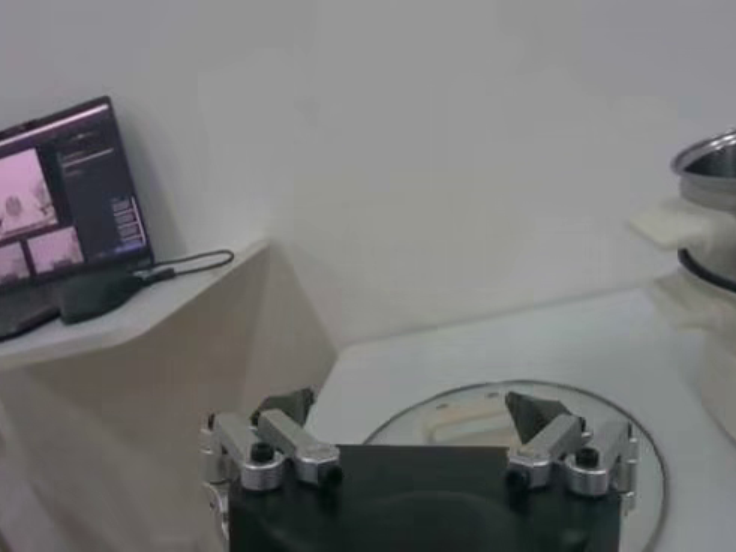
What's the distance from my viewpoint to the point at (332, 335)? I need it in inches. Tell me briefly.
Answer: About 31.5 in.
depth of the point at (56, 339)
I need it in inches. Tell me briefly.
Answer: I'd estimate 19.2 in.
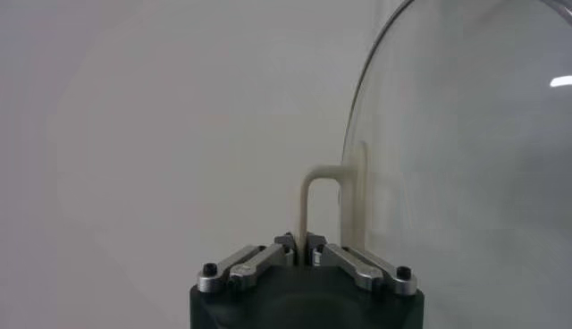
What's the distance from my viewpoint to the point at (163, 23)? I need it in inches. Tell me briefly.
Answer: About 21.2 in.
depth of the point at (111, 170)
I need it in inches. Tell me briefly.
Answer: I'd estimate 22.1 in.
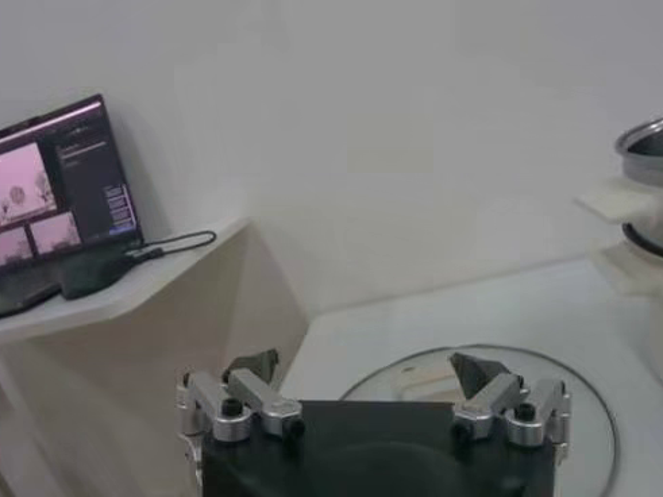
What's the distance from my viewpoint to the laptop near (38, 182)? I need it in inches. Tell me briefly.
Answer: About 31.1 in.
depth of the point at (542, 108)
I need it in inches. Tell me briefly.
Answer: I'd estimate 24.9 in.
